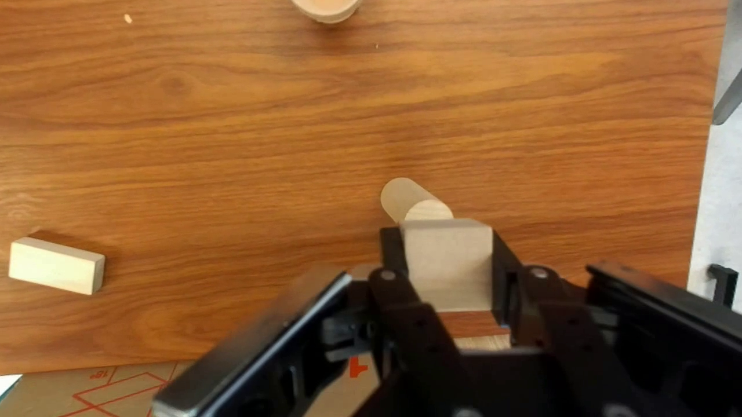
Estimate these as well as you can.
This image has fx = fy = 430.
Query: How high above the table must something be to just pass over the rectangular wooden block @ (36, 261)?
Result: 2.1 cm
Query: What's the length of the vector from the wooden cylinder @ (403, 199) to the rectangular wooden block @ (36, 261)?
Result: 28.4 cm
